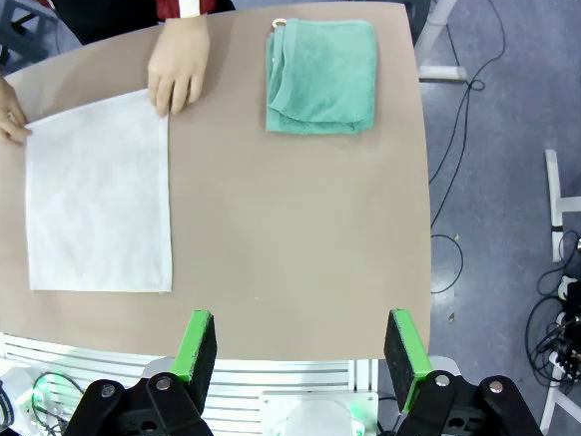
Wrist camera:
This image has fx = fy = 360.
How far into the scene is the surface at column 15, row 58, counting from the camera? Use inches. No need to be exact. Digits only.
64
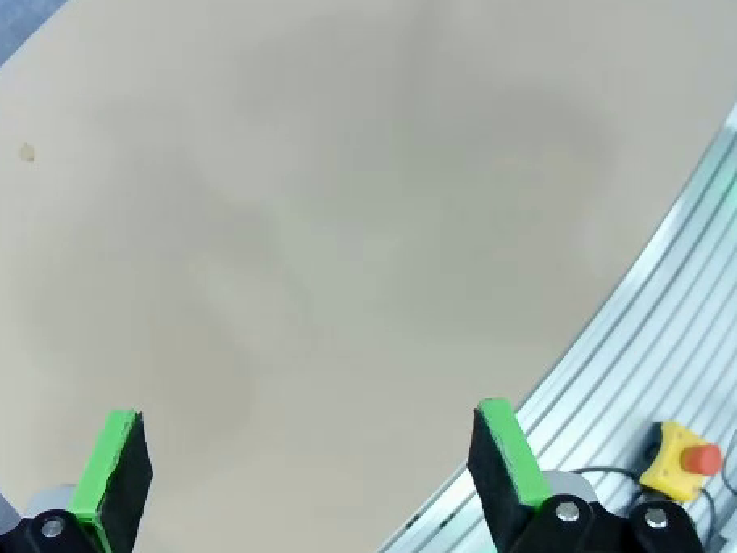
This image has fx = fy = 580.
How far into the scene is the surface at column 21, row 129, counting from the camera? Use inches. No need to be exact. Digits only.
19
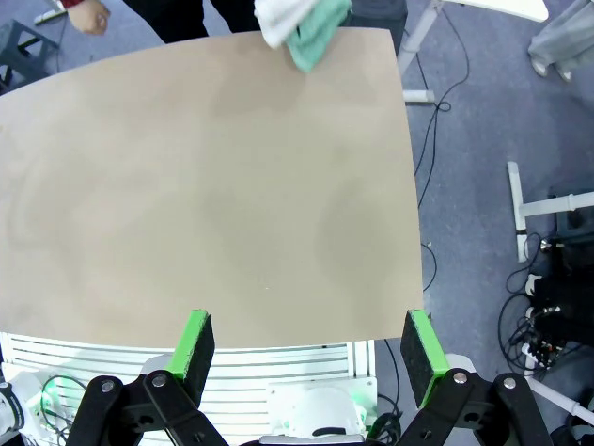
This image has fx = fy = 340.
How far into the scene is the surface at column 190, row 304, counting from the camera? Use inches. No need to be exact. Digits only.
22
